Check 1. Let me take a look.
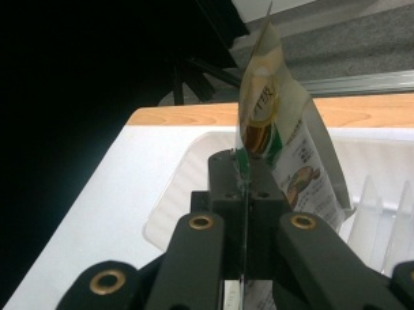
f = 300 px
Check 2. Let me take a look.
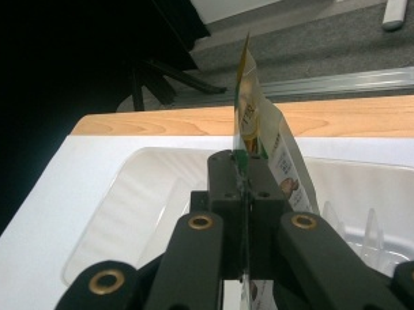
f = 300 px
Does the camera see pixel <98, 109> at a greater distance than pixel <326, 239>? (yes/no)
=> Yes
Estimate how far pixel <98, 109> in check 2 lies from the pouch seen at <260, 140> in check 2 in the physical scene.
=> 126 cm
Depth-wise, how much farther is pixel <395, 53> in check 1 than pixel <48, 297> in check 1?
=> 71 cm
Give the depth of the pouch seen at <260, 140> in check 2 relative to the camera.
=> 12 cm
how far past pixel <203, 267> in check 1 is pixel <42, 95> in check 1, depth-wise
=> 91 cm
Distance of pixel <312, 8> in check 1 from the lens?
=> 164 cm
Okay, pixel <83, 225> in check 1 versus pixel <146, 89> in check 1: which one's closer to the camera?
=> Pixel <83, 225> in check 1
